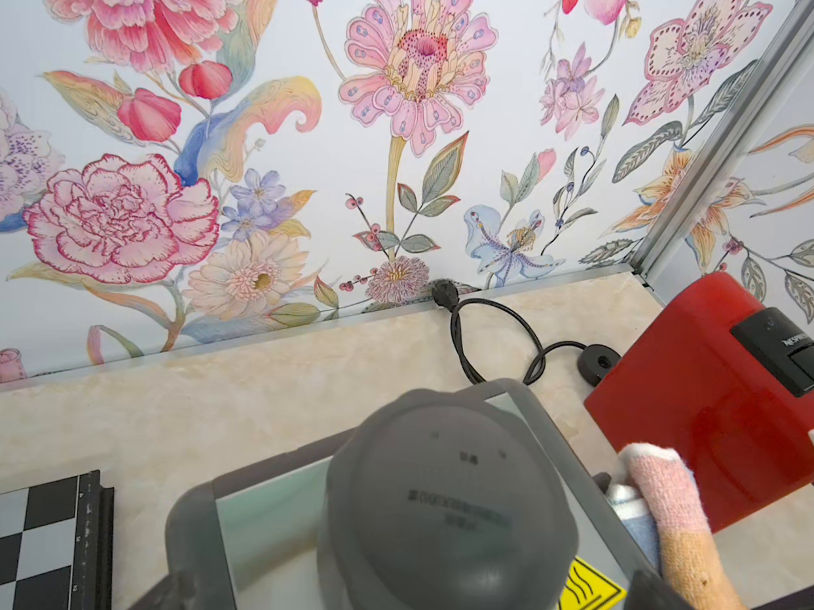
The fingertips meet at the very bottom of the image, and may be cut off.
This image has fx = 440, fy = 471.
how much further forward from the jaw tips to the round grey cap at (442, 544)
15 mm forward.
